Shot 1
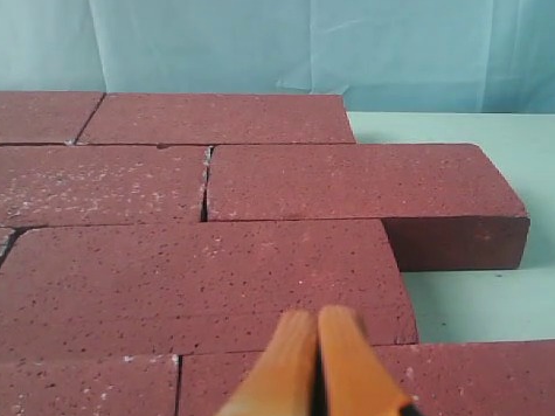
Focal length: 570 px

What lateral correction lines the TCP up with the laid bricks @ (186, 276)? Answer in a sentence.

My estimate is 0.079 meters to the left.

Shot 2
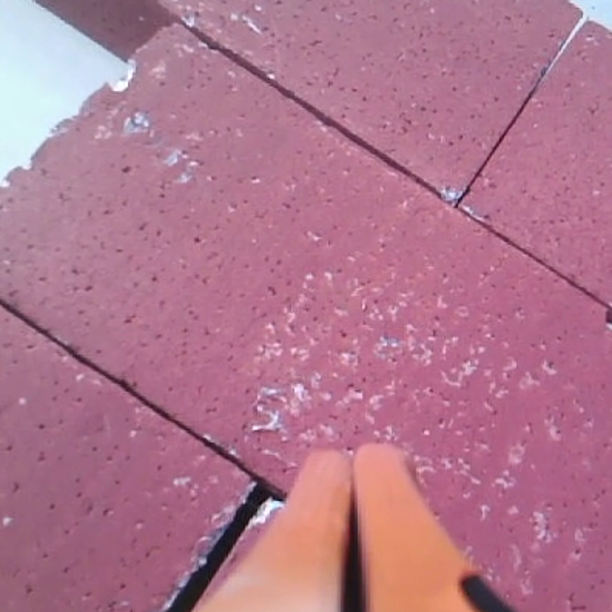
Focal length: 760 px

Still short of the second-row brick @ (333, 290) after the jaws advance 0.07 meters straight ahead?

yep

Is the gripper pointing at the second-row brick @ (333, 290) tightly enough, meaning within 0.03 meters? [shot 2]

yep

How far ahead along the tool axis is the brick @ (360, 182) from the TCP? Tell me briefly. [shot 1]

0.324 meters from the fingertips.

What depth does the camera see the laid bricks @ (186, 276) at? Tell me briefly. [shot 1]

Close to 0.344 meters.

